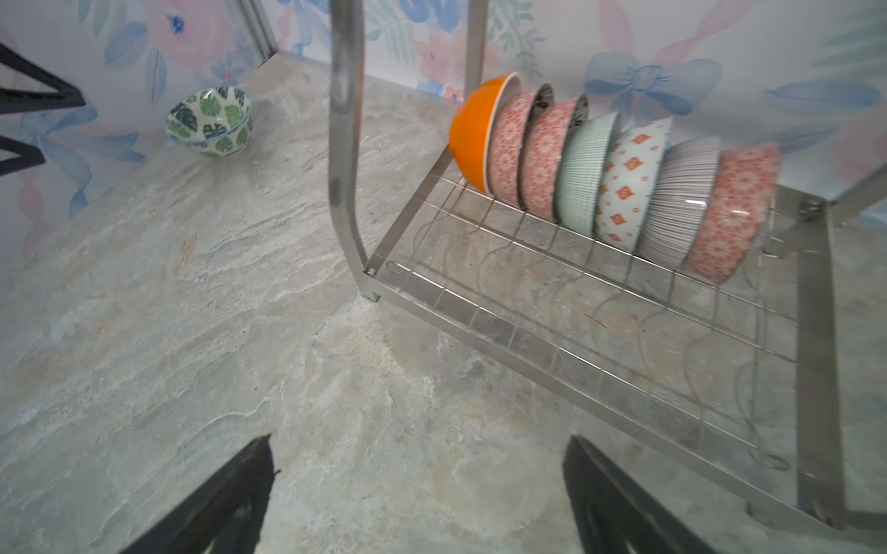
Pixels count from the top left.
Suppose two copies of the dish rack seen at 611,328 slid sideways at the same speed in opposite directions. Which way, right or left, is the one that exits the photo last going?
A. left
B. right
A.
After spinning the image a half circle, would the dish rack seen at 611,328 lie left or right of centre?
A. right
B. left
B.
